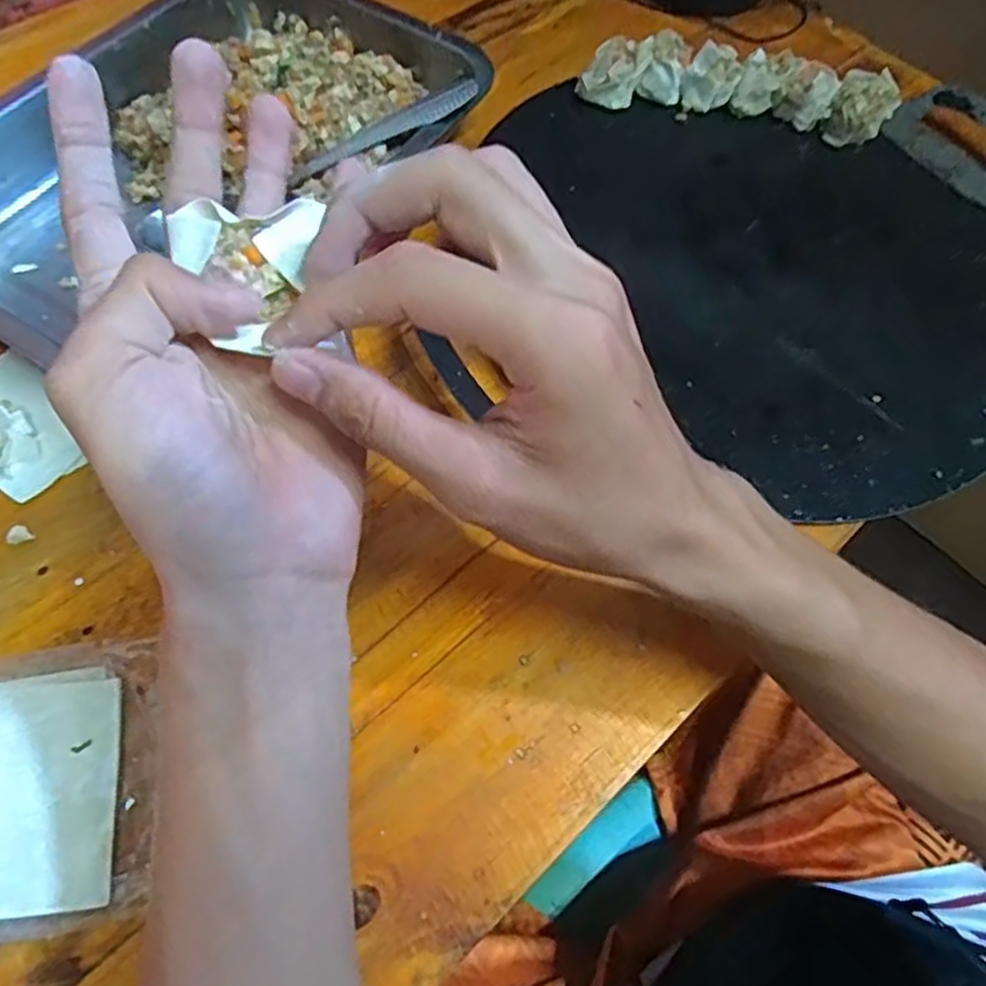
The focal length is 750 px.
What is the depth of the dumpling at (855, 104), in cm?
47.6
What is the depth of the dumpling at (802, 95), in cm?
48.5
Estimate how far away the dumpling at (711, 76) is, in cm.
48.6
